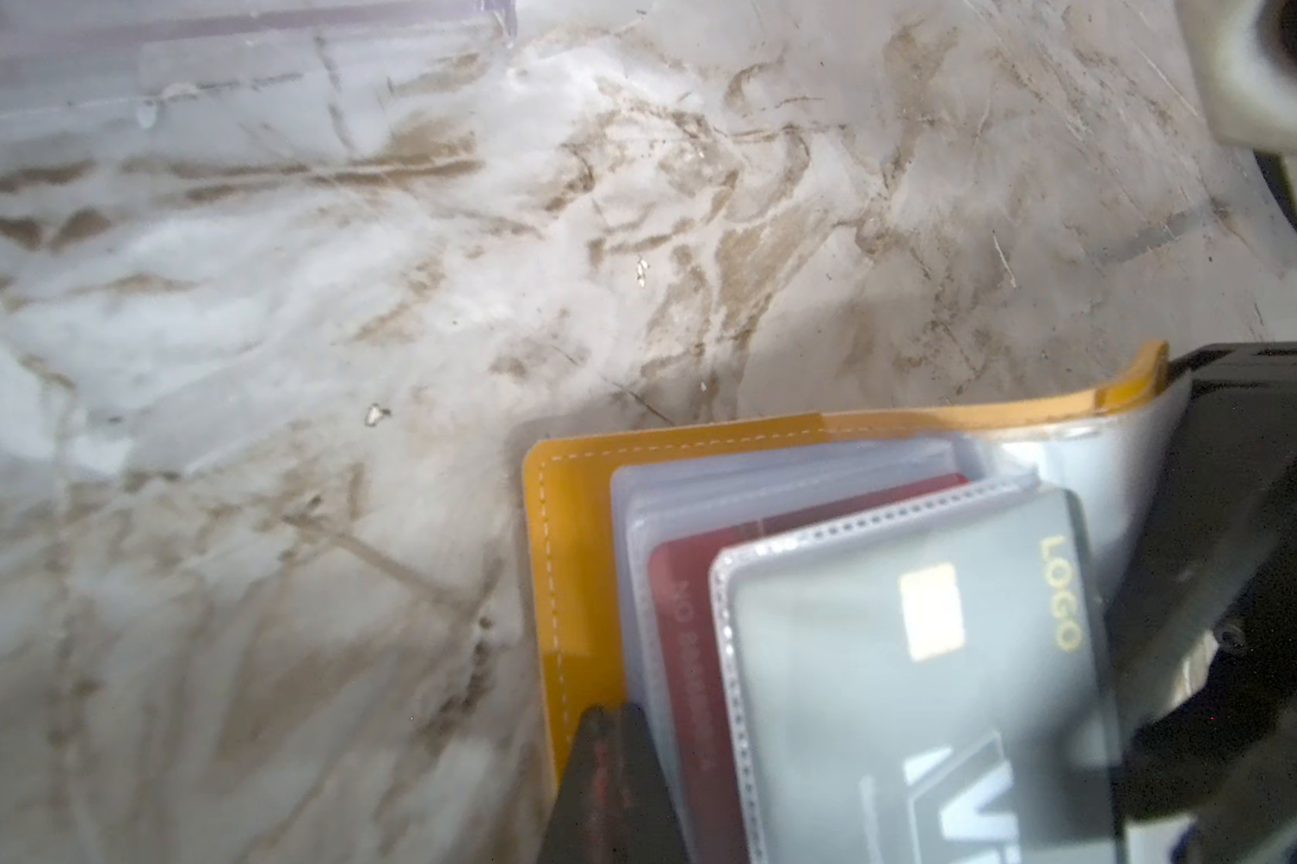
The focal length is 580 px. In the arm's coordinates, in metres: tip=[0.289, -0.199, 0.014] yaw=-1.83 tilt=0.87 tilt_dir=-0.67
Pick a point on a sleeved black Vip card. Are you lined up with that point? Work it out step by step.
Sleeved black Vip card: pixel (911, 676)
Where the gripper would land if it went straight down: (586, 743)
Gap right in the image ≈ 0.027 m
Gap up in the image ≈ 0.012 m
Image right, in the arm's axes = (cos(yaw), sin(yaw)) = (cos(-1.83), sin(-1.83)) = (-0.256, -0.967)
Image up, in the arm's axes = (-sin(yaw), cos(yaw)) = (0.967, -0.256)
Move = gap right · image right + gap up · image up = 0.027 · (-0.256, -0.967) + 0.012 · (0.967, -0.256) = (0.005, -0.029) m
Goal = tip + move = (0.289, -0.199) + (0.005, -0.029) = (0.294, -0.228) m
Distance to move = √(0.005² + (-0.029)²) = 0.029 m
Lined up (within 0.02 m)? 0.029 ≥ 0.02, so no
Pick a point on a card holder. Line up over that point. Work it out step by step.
Card holder: pixel (571, 552)
Where the gripper would land if it went straight down: (586, 743)
Gap right in the image ≈ -0.007 m
Gap up in the image ≈ 0.029 m
Image right, in the arm's axes = (cos(yaw), sin(yaw)) = (cos(-1.83), sin(-1.83)) = (-0.256, -0.967)
Image up, in the arm's axes = (-sin(yaw), cos(yaw)) = (0.967, -0.256)
Move = gap right · image right + gap up · image up = -0.007 · (-0.256, -0.967) + 0.029 · (0.967, -0.256) = (0.030, -0.001) m
Goal = tip + move = (0.289, -0.199) + (0.030, -0.001) = (0.319, -0.200) m
Distance to move = √(0.030² + (-0.001)²) = 0.030 m
Lined up already (within 0.02 m)? 0.030 ≥ 0.02, so no
